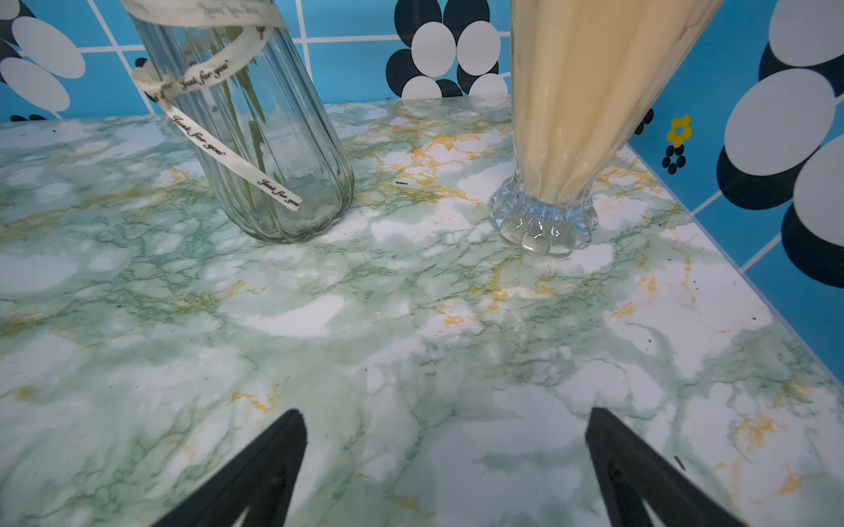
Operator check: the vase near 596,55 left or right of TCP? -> Right
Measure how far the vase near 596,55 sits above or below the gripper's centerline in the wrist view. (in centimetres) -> 10.6 cm up
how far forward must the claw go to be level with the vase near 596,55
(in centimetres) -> 10.6 cm
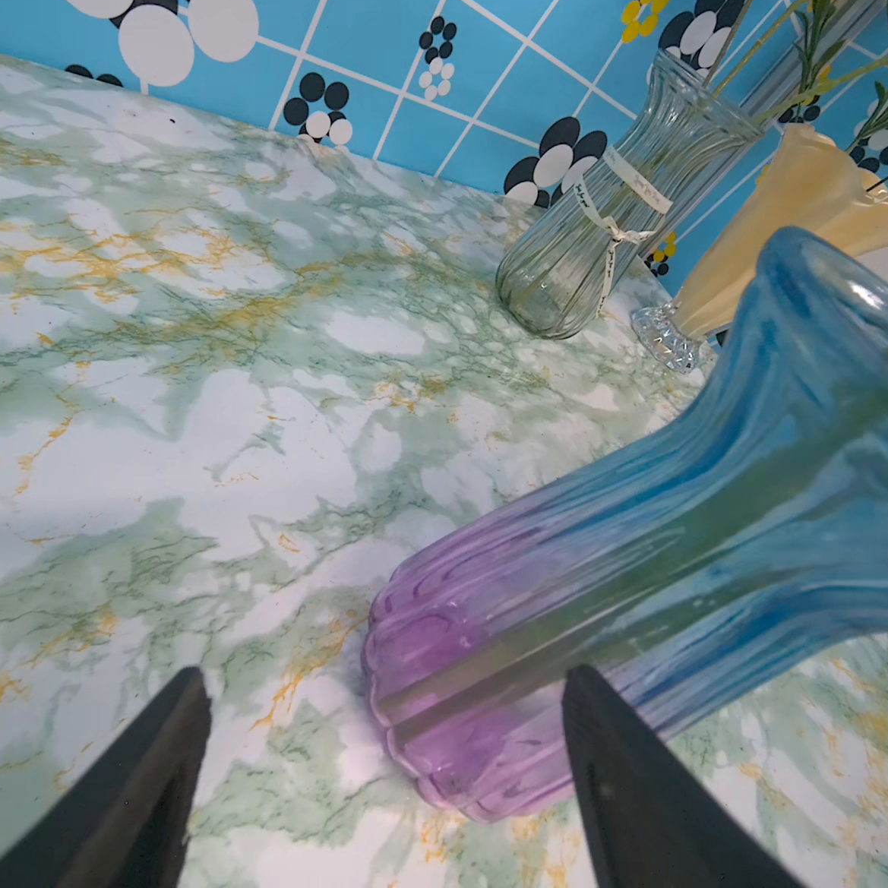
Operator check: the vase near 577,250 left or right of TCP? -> Right
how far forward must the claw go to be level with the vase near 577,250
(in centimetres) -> 39.0 cm
